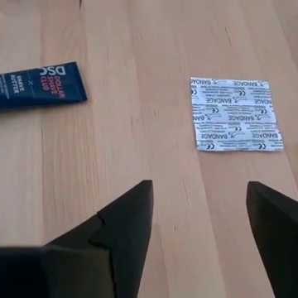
A grasp on the square blister packet @ column 236, row 114 requires a jaw opening of about 4 in.
The camera is separated from the square blister packet @ column 236, row 114 by 11 in.
